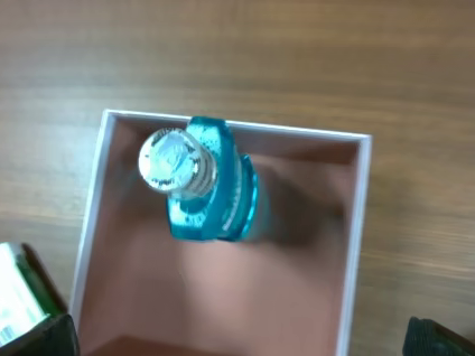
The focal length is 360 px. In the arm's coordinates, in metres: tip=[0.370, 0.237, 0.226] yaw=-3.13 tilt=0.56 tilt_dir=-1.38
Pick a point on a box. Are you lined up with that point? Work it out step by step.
Box: pixel (1, 293)
Where the gripper would land: (278, 269)
Error right in the picture ≈ -0.256 m
Error up in the picture ≈ -0.026 m
Picture right, in the arm's axes = (cos(yaw), sin(yaw)) = (cos(-3.13), sin(-3.13)) = (-1.000, -0.012)
Picture up, in the arm's axes = (-sin(yaw), cos(yaw)) = (0.012, -1.000)
Move = error right × picture right + error up × picture up = -0.256 × (-1.000, -0.012) + (-0.026) × (0.012, -1.000) = (0.256, 0.029) m
New position = tip + move = (0.370, 0.237) + (0.256, 0.029) = (0.626, 0.266) m
Length of the move = √(0.256² + 0.029²) = 0.258 m
Lined up (within 0.02 m)? 0.258 ≥ 0.02, so no
